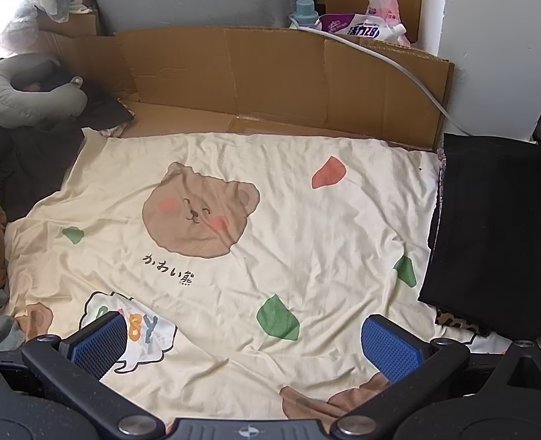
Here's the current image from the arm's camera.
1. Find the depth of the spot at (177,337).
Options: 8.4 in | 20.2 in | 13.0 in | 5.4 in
20.2 in
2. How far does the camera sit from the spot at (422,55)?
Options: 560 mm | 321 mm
560 mm
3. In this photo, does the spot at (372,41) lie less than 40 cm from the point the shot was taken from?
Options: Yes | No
No
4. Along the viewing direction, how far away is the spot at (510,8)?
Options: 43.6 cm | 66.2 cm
43.6 cm
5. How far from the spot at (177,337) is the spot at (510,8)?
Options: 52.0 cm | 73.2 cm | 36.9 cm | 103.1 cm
73.2 cm
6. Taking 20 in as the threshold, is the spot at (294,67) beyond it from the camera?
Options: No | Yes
Yes
